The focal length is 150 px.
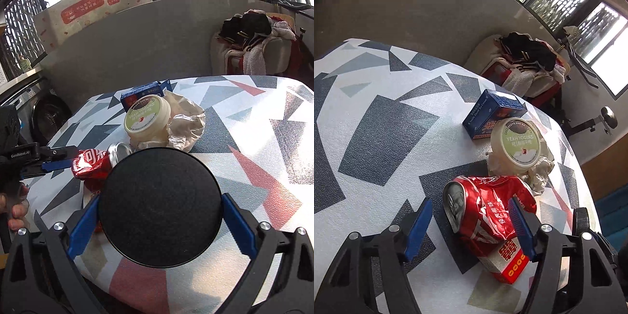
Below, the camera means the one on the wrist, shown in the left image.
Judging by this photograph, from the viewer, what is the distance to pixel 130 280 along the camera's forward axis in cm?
12.1

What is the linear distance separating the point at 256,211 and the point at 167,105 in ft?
0.644

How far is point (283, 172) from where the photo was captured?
0.462ft

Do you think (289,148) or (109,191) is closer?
(109,191)

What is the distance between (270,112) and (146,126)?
0.792 ft

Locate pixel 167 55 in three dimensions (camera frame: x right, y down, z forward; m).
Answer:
(0.076, -0.781, 0.952)

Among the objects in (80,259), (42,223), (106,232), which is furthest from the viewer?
(42,223)

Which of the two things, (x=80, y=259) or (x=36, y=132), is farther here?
(x=36, y=132)

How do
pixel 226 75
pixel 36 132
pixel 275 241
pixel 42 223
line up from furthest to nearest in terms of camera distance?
pixel 36 132, pixel 226 75, pixel 42 223, pixel 275 241

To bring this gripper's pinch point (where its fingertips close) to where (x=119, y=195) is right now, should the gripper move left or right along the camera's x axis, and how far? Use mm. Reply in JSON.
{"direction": "left", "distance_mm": 32}

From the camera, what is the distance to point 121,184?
0.336 ft

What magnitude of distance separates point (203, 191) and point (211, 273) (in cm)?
9.0

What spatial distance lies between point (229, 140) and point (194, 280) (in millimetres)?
197

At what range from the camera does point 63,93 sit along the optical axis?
1.023 m

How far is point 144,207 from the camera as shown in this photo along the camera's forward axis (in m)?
0.097

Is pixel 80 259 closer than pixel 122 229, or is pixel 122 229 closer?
pixel 122 229

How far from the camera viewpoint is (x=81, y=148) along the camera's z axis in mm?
354

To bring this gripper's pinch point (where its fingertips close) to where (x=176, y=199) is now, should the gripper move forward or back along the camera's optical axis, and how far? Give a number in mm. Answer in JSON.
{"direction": "back", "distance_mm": 29}

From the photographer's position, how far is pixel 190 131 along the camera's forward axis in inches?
7.95

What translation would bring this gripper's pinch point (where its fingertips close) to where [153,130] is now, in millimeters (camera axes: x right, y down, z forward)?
(-10, -73, 91)

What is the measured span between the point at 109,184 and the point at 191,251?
7.5cm

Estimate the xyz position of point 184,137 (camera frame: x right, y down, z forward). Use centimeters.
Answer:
(3.8, -2.7, 20.5)

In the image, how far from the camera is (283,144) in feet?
0.543

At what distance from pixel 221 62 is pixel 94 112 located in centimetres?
91.1

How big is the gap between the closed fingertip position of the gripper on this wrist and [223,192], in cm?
7.9

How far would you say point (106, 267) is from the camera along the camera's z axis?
139 mm

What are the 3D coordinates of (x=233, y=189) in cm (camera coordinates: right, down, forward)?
(9.1, 3.9, 15.8)
